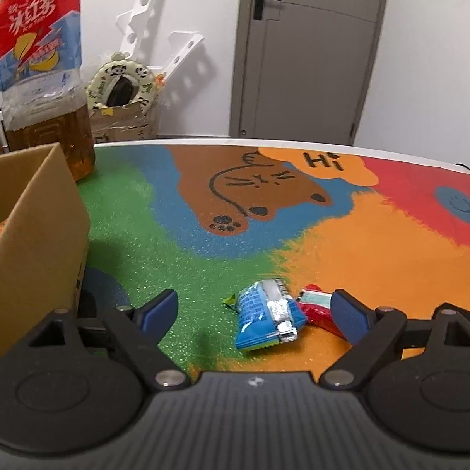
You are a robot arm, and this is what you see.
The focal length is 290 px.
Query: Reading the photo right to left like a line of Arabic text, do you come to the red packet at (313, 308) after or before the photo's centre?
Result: before
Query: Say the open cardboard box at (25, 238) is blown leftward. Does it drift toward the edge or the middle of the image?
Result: the edge
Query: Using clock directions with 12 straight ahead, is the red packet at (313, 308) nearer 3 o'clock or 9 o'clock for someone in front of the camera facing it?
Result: 9 o'clock
